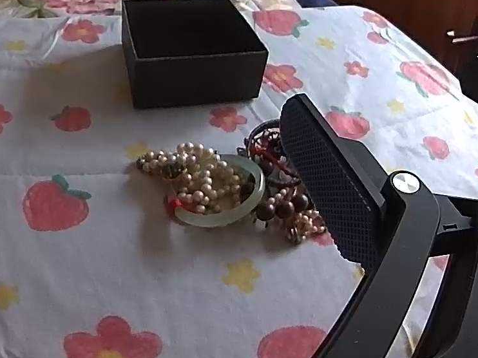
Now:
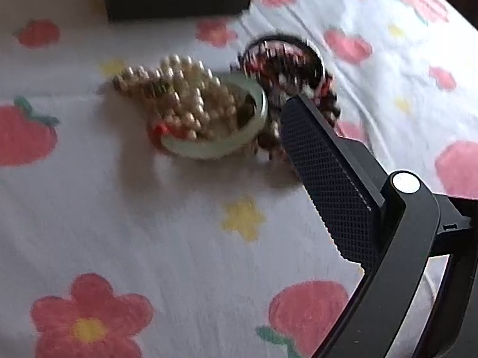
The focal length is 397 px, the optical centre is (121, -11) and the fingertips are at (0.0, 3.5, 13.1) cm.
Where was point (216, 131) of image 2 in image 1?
[222, 204]
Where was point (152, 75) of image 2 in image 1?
[169, 159]
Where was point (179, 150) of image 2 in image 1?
[190, 221]
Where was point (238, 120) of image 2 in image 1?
[241, 195]
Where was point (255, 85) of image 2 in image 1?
[256, 167]
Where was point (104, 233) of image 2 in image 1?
[124, 283]
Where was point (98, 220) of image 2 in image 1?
[120, 273]
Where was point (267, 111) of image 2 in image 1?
[265, 187]
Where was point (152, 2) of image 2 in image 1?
[172, 93]
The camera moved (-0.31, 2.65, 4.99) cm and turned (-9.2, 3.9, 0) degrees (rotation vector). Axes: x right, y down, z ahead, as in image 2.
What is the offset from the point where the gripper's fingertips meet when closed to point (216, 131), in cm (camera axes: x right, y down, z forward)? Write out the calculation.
In image 1: (222, 204)
Lens distortion: too large to triangulate
Depth ~ 22.9 cm
Right of the camera ~ 5.9 cm
Down from the camera ~ 8.7 cm
From the fingertips = (right, down, depth) - fingertips = (5.9, 8.7, 22.9) - (0.0, 3.5, 13.1) = (5.9, 5.2, 9.8) cm
Between the fingers? no
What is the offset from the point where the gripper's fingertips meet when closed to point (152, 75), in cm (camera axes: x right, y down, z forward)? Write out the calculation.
In image 1: (169, 159)
Lens distortion: too large to triangulate
Depth ~ 25.4 cm
Right of the camera = (x - centre x) * depth / focal length = (152 - 121) * 25.4 / 397 = 2.0 cm
Down from the camera = (y - centre y) * depth / focal length = (75 - (-11)) * 25.4 / 397 = 5.5 cm
From the fingertips = (right, down, depth) - fingertips = (2.0, 5.5, 25.4) - (0.0, 3.5, 13.1) = (2.0, 2.0, 12.3) cm
Between the fingers? no
